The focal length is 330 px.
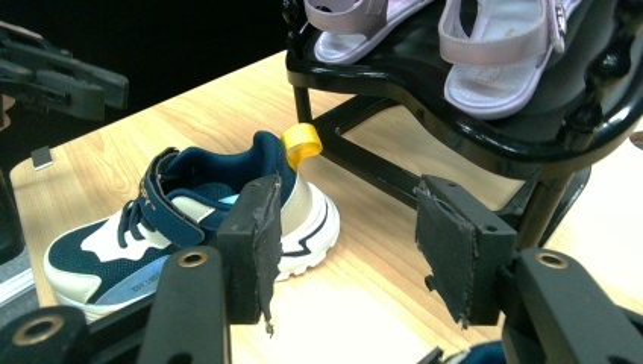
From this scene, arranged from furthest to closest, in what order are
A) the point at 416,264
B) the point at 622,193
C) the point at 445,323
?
the point at 622,193
the point at 416,264
the point at 445,323

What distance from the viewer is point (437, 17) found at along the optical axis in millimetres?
275

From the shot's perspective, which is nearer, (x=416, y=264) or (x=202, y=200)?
(x=202, y=200)

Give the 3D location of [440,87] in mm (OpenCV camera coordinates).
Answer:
(85, -66, 232)

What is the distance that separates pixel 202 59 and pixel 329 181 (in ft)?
1.805

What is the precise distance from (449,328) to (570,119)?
0.146 metres

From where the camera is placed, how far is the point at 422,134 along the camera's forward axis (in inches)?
14.96

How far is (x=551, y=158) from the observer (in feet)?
0.598

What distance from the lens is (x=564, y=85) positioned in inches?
8.00

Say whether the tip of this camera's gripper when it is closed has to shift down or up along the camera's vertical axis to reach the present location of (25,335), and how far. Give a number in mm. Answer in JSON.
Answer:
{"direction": "down", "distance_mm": 17}

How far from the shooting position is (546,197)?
206mm

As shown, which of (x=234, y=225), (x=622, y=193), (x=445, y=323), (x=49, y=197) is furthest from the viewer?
(x=49, y=197)

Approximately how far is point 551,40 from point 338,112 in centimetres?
25.6

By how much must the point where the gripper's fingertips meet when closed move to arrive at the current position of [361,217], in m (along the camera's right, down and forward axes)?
(0.028, 0.026, 0.186)

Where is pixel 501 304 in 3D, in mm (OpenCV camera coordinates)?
(40, 27, 73)

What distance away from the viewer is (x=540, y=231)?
0.732 ft

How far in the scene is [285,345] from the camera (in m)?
0.222

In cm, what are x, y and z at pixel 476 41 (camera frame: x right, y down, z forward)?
(8.4, -7.5, 17.7)

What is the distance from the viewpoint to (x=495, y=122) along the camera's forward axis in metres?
0.206

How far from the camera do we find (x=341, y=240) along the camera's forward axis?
0.923 ft

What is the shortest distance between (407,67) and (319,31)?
114 millimetres

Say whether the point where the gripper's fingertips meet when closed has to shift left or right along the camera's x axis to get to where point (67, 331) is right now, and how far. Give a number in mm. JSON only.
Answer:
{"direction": "left", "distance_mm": 48}

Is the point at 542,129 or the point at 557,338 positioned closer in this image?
the point at 557,338

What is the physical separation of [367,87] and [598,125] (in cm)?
15.3

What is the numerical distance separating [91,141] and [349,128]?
35.4 centimetres

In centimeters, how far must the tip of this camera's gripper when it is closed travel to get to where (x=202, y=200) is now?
12.6

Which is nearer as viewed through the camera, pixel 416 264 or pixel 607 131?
pixel 607 131
